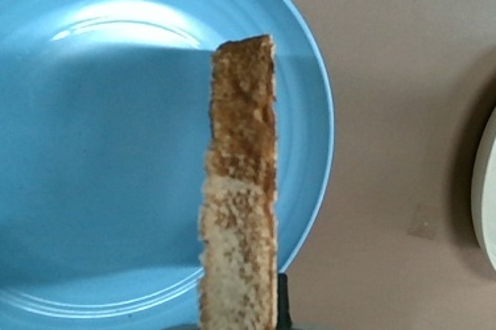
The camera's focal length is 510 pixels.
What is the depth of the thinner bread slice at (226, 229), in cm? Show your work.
True size ~ 1.7 cm
Edges: (199, 229), (276, 229)
Size in the image = 276 - 199 = 77 px
Depth = focal length * true size / size in the image = 510 * 1.7 / 77 = 11.3 cm
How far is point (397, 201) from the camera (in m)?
0.337
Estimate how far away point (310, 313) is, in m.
0.316
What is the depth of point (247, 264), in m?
0.107
